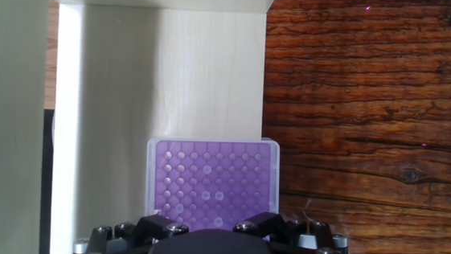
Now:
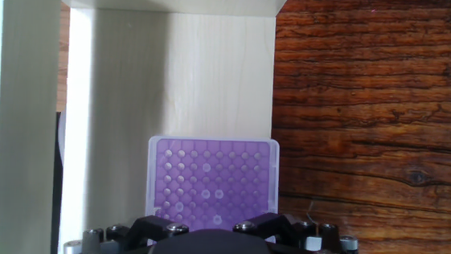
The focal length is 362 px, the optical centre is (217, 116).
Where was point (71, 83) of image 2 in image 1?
[60, 81]
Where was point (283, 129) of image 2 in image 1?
[277, 127]
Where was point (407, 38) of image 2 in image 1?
[400, 35]
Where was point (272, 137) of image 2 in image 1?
[266, 136]
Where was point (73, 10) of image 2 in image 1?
[62, 5]
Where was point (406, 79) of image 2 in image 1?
[400, 76]
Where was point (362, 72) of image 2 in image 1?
[356, 70]
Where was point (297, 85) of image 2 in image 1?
[291, 83]
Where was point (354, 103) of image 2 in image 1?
[348, 100]
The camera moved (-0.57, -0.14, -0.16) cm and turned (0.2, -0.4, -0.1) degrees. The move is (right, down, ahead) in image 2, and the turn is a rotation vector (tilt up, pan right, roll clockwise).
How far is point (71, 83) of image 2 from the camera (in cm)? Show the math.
In image 1: (60, 81)
Lens distortion: small
Without the rotation = (60, 81) rotated by (-0.2, 0.4, 0.1) degrees = (63, 82)
Parallax in x = 63 - 71 = -8 px, too small to triangulate
Depth: about 29.6 cm
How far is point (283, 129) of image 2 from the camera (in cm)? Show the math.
In image 1: (277, 127)
Lens distortion: small
Without the rotation = (277, 127) rotated by (-0.2, 0.4, 0.1) degrees = (280, 128)
Parallax in x = 280 - 283 = -3 px, too small to triangulate
Depth: about 56.5 cm
